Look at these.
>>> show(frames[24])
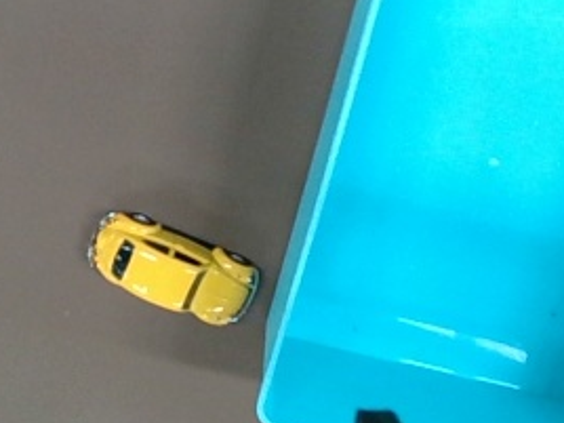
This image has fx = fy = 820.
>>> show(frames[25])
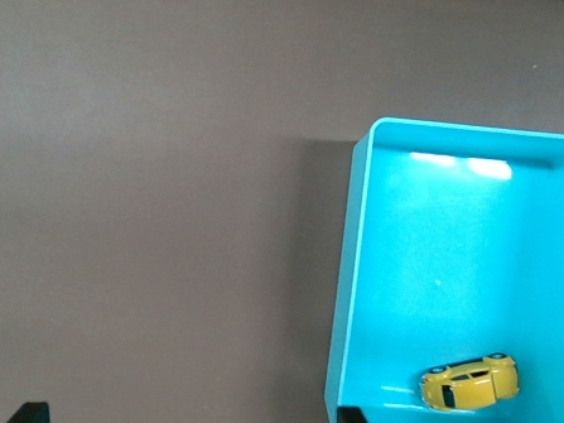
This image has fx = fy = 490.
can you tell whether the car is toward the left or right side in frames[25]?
right
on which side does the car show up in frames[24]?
left
